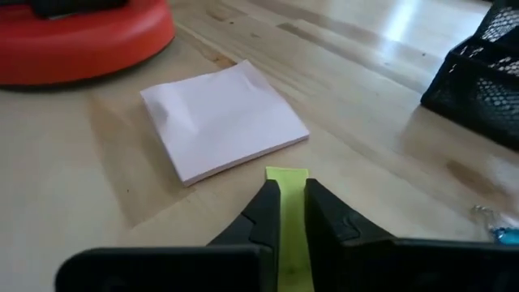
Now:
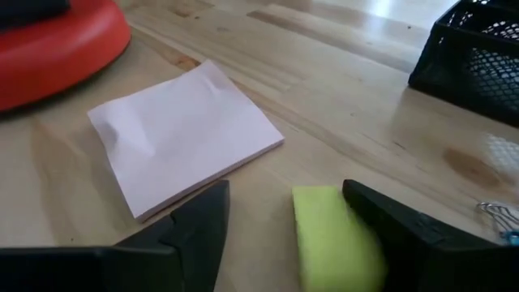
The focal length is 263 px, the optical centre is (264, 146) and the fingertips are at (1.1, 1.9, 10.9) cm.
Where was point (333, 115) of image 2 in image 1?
[352, 121]
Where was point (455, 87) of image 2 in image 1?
[462, 110]
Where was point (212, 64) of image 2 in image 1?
[249, 64]
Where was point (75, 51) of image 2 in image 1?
[130, 40]
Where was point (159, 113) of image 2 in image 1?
[202, 100]
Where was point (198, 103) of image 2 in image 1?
[236, 96]
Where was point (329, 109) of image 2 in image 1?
[349, 116]
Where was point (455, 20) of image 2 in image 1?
[466, 52]
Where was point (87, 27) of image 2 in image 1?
[142, 21]
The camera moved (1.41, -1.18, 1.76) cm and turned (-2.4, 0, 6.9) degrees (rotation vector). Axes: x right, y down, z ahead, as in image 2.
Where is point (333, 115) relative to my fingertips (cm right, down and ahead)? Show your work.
Match in image 1: (352, 121)
Lens distortion: small
With the camera's turn undone = (352, 121) rotated by (2.4, 0, -6.9) degrees = (348, 99)
Shift in y = 99 − 115 = -16 px
Pixels from centre = 99 − 146 = -47 px
Depth = (focal length × move down − pixels from centre × move ahead) / shift = (263 × (-1.18) − (-47) × 1.76) / (-16) = (-310.34 − (-82.72)) / (-16) = -227.62 / (-16) = 14.2 cm
Right of the camera = (x − centre x) × depth / focal length = (333 − 264) × 14.2 / 263 = 3.7 cm
Down from the camera = (y − centre y) × depth / focal length = (115 − 146) × 14.2 / 263 = -1.7 cm
From the fingertips = (right, down, depth) − fingertips = (3.7, -1.7, 14.2) − (1.1, 1.9, 10.9) = (2.6, -3.6, 3.3) cm
Would the fingertips close on that exact spot? no
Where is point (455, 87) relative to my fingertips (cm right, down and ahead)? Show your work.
Match in image 1: (462, 110)
Lens distortion: small
With the camera's turn undone = (462, 110) rotated by (2.4, 0, -6.9) degrees = (457, 75)
Shift in y = 75 − 87 = -12 px
Pixels from centre = 75 − 146 = -71 px
Depth = (focal length × move down − pixels from centre × move ahead) / shift = (263 × (-1.18) − (-71) × 1.76) / (-12) = (-310.34 − (-124.96)) / (-12) = -185.38 / (-12) = 15.4 cm
Right of the camera = (x − centre x) × depth / focal length = (455 − 264) × 15.4 / 263 = 11.2 cm
Down from the camera = (y − centre y) × depth / focal length = (87 − 146) × 15.4 / 263 = -3.5 cm
From the fingertips = (right, down, depth) − fingertips = (11.2, -3.5, 15.4) − (1.1, 1.9, 10.9) = (10.1, -5.4, 4.5) cm
Would the fingertips close on that exact spot? no
